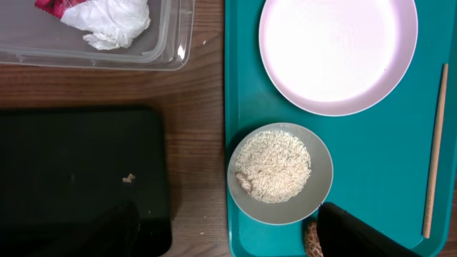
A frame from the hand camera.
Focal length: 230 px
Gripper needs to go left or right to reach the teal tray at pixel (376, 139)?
Right.
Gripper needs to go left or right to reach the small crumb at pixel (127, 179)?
Left.
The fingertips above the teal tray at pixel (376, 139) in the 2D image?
No.
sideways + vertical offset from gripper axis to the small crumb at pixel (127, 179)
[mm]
Left: 131mm, then down: 118mm.
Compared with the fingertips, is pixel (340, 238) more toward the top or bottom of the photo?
Bottom.
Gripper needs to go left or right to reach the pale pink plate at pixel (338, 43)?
Right.
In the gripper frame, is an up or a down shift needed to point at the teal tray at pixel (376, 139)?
Down.
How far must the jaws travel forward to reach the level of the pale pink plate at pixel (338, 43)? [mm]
232mm.
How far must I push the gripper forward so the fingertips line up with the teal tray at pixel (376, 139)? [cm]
20.0cm.
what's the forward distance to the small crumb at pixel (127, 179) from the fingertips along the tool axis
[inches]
6.6in.
